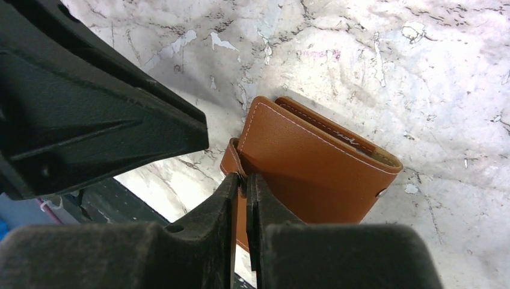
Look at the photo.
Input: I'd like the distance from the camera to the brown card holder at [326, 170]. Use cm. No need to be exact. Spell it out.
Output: Thirteen centimetres
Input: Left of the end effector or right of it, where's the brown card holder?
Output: Right
